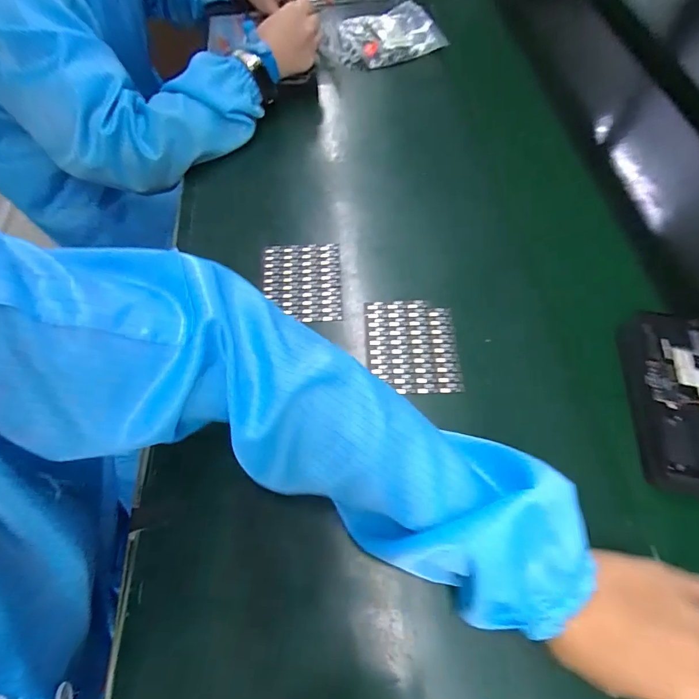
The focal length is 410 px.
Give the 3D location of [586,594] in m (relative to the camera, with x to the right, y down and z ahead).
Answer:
(0.137, 0.142, 0.239)

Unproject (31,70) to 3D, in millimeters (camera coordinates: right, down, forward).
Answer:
(-326, -286, 419)

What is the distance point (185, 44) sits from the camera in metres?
0.728

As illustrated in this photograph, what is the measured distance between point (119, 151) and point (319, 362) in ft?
1.312

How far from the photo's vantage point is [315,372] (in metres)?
0.233

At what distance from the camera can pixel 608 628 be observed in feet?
0.763

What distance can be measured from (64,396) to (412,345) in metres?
0.277

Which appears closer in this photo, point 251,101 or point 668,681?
point 668,681

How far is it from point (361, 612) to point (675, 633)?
18.3cm

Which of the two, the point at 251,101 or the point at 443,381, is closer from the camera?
the point at 443,381

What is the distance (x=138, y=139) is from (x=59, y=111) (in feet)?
0.253

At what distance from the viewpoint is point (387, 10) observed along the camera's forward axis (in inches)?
27.31

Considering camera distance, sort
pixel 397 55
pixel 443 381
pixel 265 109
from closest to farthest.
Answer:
pixel 443 381 < pixel 265 109 < pixel 397 55

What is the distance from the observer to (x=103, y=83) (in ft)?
1.479

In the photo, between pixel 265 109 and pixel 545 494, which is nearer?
pixel 545 494

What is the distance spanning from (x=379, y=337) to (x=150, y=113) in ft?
1.172

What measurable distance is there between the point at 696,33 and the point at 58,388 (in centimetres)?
133.4

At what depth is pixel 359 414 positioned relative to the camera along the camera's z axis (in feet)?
0.793

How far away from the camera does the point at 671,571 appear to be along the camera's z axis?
25.7 cm

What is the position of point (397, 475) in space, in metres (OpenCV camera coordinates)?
(0.028, 0.074, 0.243)

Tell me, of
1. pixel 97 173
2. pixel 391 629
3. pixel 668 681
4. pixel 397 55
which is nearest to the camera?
pixel 668 681

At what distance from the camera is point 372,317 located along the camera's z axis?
404 mm

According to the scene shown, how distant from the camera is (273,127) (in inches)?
21.91
